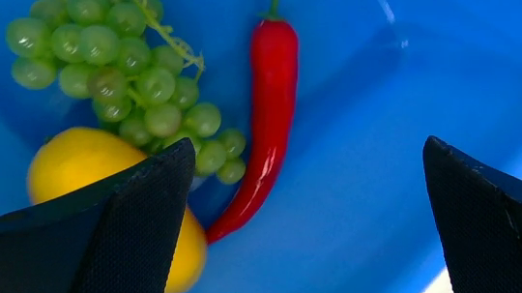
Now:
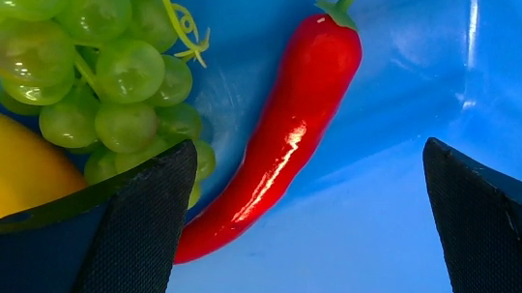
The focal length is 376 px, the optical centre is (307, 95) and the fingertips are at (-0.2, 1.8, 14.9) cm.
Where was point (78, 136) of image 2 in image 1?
[141, 136]
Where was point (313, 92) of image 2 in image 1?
[274, 70]
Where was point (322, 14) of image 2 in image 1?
[262, 19]
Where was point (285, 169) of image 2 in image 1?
[280, 137]
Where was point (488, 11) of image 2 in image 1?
out of view
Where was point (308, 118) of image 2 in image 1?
[279, 91]
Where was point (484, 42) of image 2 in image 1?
out of view
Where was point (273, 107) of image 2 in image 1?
[255, 93]
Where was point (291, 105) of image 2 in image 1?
[264, 86]
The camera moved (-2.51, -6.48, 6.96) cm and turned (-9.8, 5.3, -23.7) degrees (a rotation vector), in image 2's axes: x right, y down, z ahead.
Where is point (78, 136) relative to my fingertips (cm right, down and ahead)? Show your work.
Match in image 1: (141, 136)
Lens distortion: small
With the camera's turn undone = (141, 136) rotated by (9.8, -5.3, 23.7) degrees = (107, -8)
Parallax in y = -8 - 136 = -144 px
Pixels from centre = -8 - 95 = -103 px
Depth = (focal length * move down - pixels from centre * move ahead) / parallax = (376 * (-6.48) - (-103) * 6.96) / (-144) = (-2436.48 - (-716.88)) / (-144) = -1719.6 / (-144) = 11.9 cm
Right of the camera = (x - centre x) * depth / focal length = (78 - 307) * 11.9 / 376 = -7.2 cm
Down from the camera = (y - centre y) * depth / focal length = (136 - 95) * 11.9 / 376 = 1.3 cm
Offset = (right, down, depth) - fingertips = (-7.2, 1.3, 11.9) - (-0.2, 1.8, 14.9) = (-7.0, -0.5, -3.0) cm
Between the fingers? no
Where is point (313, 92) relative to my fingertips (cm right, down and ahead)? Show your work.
Match in image 1: (274, 70)
Lens distortion: small
With the camera's turn undone = (274, 70) rotated by (9.8, -5.3, 23.7) degrees = (265, -14)
Parallax in y = -14 - 92 = -106 px
Pixels from centre = -14 - 95 = -109 px
Depth = (focal length * move down - pixels from centre * move ahead) / parallax = (376 * (-6.48) - (-109) * 6.96) / (-106) = (-2436.48 - (-758.64)) / (-106) = -1677.84 / (-106) = 15.8 cm
Right of the camera = (x - centre x) * depth / focal length = (313 - 307) * 15.8 / 376 = 0.3 cm
Down from the camera = (y - centre y) * depth / focal length = (92 - 95) * 15.8 / 376 = -0.1 cm
Offset = (right, down, depth) - fingertips = (0.3, -0.1, 15.8) - (-0.2, 1.8, 14.9) = (0.5, -1.9, 0.9) cm
Between the fingers? no
